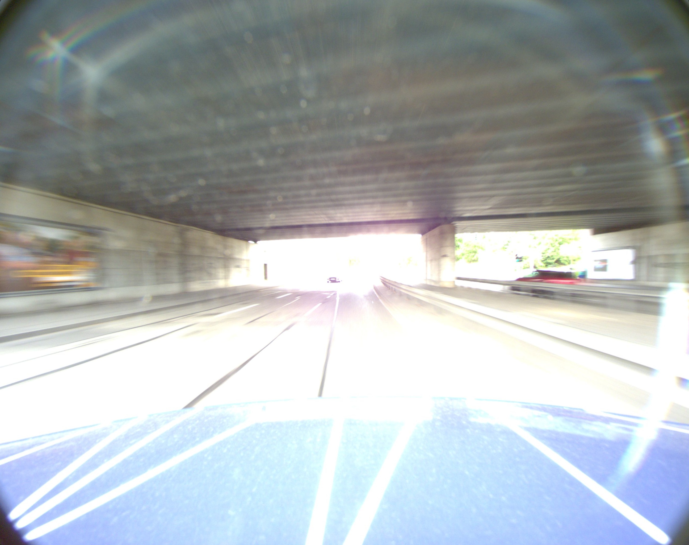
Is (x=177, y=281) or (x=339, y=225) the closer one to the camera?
(x=177, y=281)

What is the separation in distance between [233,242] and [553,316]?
24006 millimetres

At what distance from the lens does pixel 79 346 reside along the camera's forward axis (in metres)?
5.94

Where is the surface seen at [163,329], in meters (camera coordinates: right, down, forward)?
(-5.72, 1.70, 7.57)

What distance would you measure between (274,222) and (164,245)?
7.07m

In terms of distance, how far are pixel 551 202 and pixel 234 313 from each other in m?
17.2

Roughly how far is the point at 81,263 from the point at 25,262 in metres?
1.83

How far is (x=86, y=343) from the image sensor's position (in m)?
6.07

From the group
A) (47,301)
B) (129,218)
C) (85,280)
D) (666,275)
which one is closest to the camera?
(47,301)

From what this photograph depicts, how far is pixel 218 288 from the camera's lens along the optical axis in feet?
63.9

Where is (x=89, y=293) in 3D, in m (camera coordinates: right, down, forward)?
(-11.89, 0.86, 11.23)

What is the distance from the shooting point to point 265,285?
1041 inches

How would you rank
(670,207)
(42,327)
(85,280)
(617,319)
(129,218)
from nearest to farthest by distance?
(617,319) → (42,327) → (85,280) → (129,218) → (670,207)

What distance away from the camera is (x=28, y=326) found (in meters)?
7.50

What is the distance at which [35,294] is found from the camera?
30.6ft

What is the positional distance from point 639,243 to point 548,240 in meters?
57.6

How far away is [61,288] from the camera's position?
1012 centimetres

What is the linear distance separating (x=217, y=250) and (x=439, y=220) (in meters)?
18.6

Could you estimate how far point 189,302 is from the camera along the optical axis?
13270 millimetres

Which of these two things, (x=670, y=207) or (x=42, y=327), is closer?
(x=42, y=327)

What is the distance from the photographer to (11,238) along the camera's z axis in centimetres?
873

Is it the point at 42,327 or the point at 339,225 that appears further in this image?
the point at 339,225

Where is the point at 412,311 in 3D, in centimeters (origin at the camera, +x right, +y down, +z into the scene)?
(227, 125, 826)
